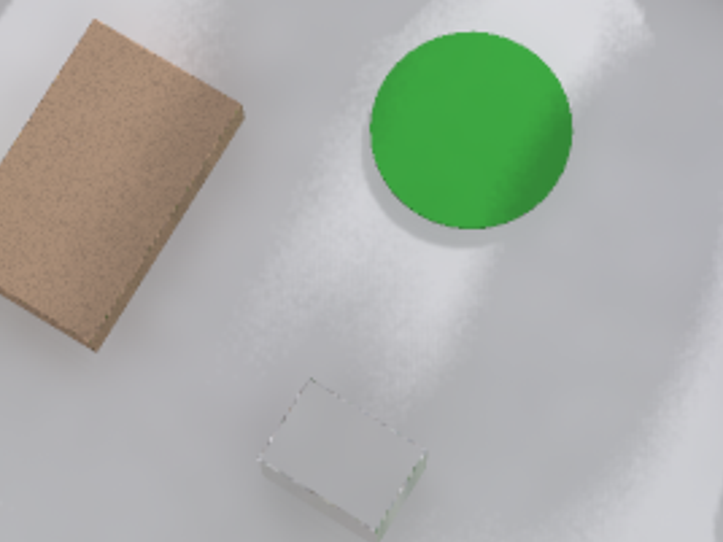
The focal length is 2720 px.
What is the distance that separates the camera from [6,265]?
4.160ft

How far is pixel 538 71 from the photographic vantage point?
4.291ft

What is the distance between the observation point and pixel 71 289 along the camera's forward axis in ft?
4.151

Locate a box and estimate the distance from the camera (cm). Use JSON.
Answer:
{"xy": [95, 184], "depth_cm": 127.5}

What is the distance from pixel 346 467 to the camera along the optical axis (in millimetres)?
1211

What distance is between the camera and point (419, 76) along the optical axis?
1.308m
